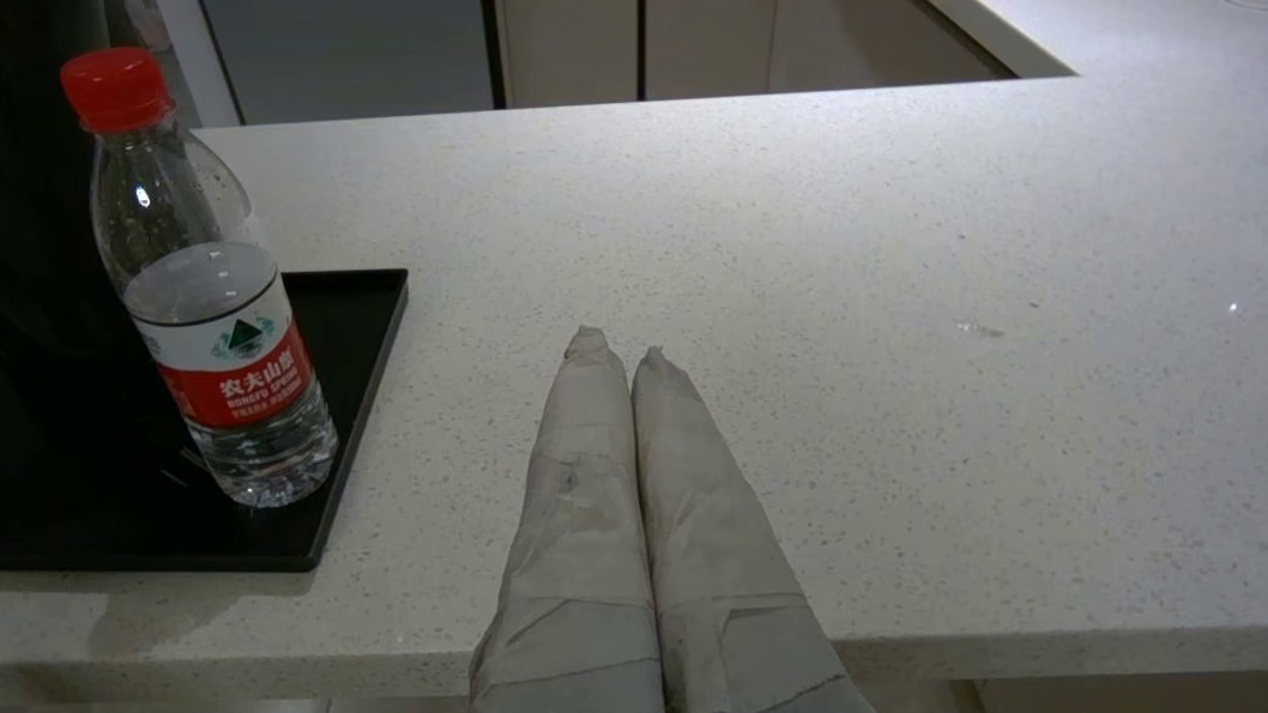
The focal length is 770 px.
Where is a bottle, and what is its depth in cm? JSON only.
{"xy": [188, 259], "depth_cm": 30.1}
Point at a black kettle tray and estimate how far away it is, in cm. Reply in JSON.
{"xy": [12, 505], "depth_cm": 40.4}
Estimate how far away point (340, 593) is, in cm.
36.3
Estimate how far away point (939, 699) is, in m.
1.10
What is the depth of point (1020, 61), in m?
0.79
